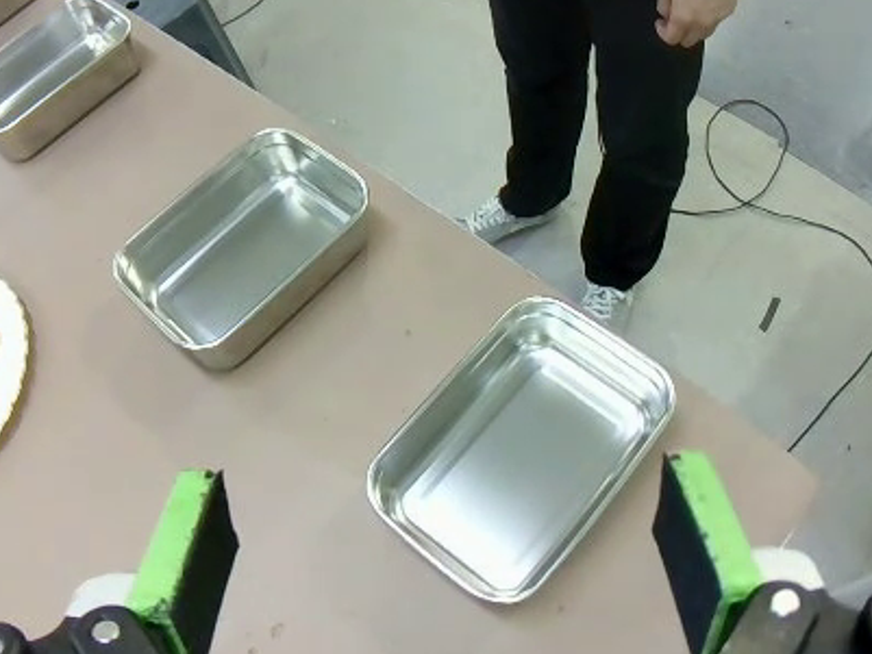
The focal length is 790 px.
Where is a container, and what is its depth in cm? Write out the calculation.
Position in the image: (501, 472)
Edge pixels: (430, 559), (610, 335)
Apparent size = √((610 − 430)² + (559 − 335)²) = 287 px
True size ≈ 18.4 cm
Distance from the camera = focal length × true size ÷ apparent size = 790 × 18.4 ÷ 287 = 50.6 cm
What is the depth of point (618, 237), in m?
1.381
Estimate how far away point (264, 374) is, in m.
0.568
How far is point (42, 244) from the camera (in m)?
0.658
